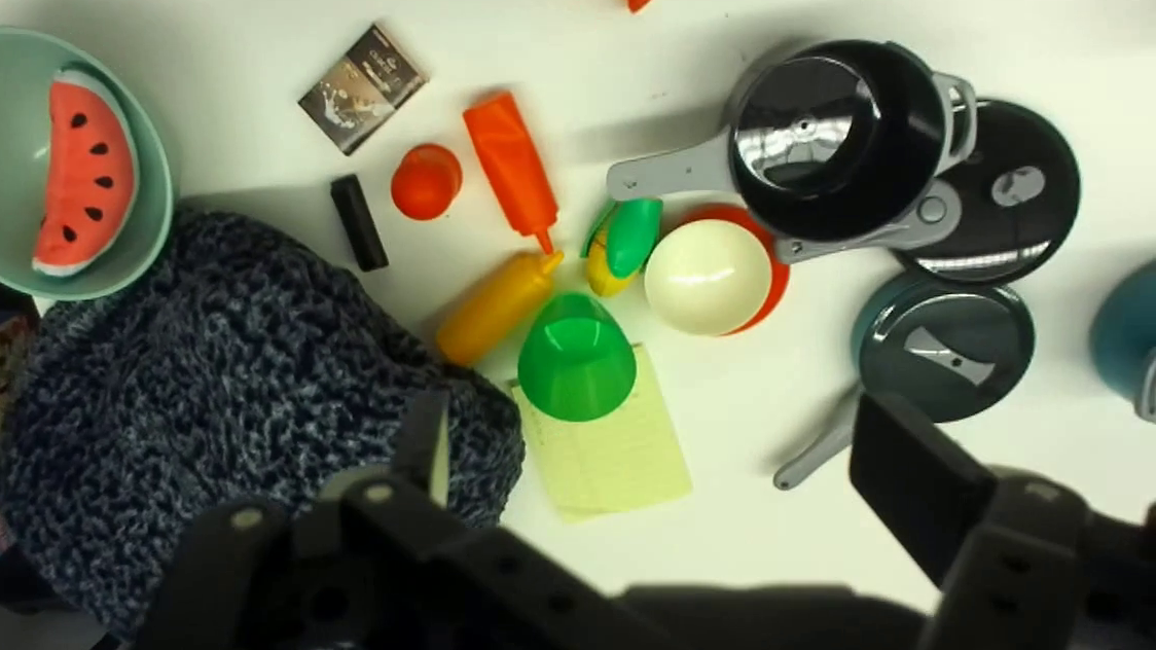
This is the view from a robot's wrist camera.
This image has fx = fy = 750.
How far away does the green cup sit from the point where this was shot in mm? A rough figure will do. Return JSON.
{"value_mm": 536}
What's the z-distance of the black pot from the camera in mm? A rough figure will do. Return JSON.
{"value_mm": 483}
how big is the watermelon plushie lengthwise
Answer in mm. A rough figure will do. Return JSON.
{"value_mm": 113}
